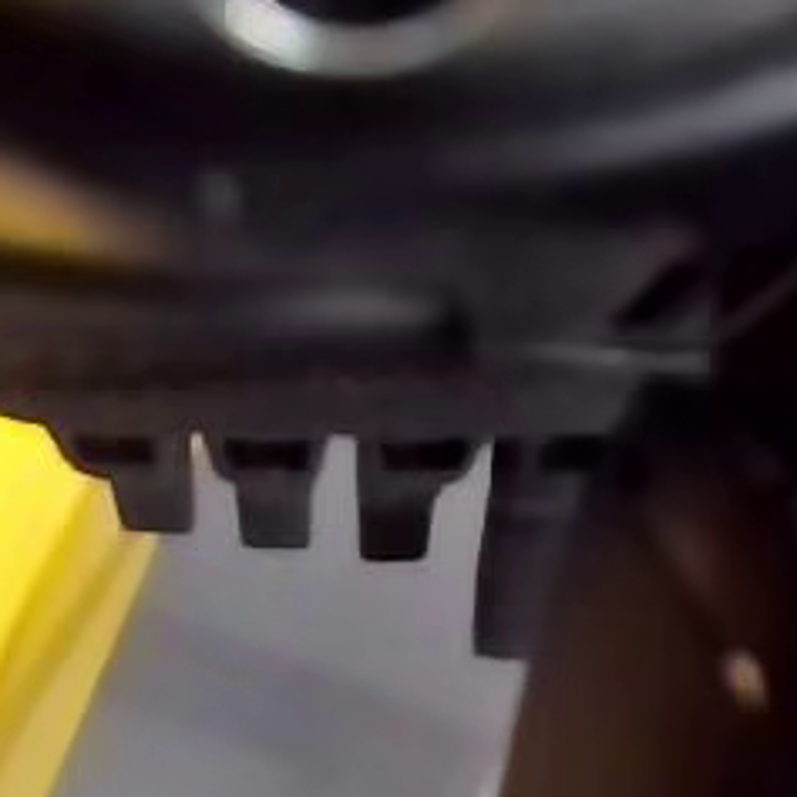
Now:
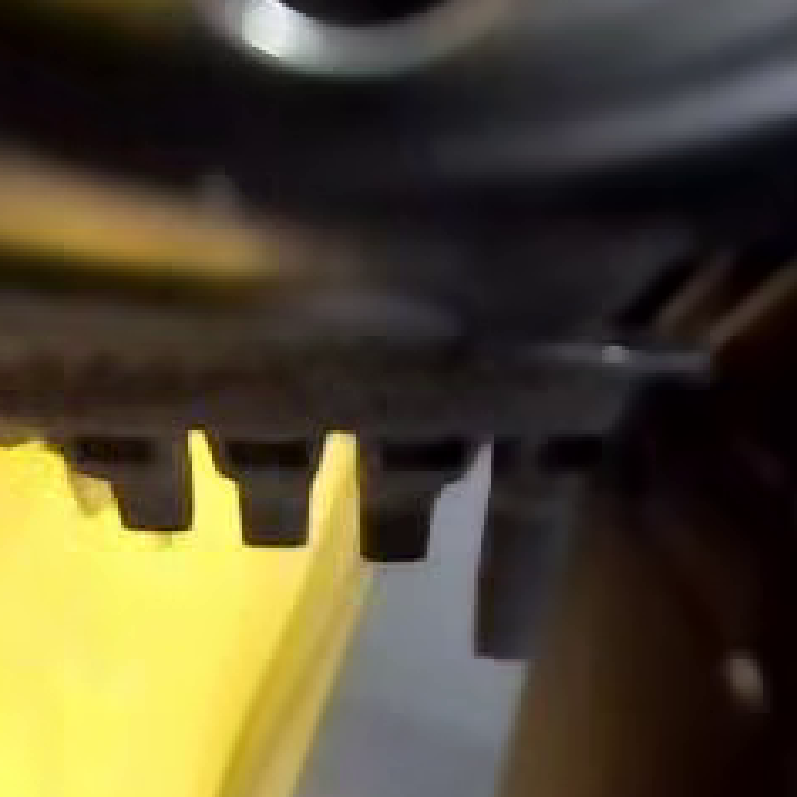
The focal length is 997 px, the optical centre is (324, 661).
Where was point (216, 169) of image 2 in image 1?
on the gripper
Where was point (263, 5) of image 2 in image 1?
moved
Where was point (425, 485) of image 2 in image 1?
on the gripper
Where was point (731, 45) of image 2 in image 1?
on the gripper
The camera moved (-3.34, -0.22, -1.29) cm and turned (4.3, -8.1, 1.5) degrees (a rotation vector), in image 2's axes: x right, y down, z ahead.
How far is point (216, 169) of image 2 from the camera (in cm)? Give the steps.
Same point in image 1: it moves with the camera, so can't triangulate
Depth by eye ≈ 4.7 cm
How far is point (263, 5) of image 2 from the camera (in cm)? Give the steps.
Same point in image 1: it moved, so can't triangulate
Depth by eye ≈ 4.3 cm
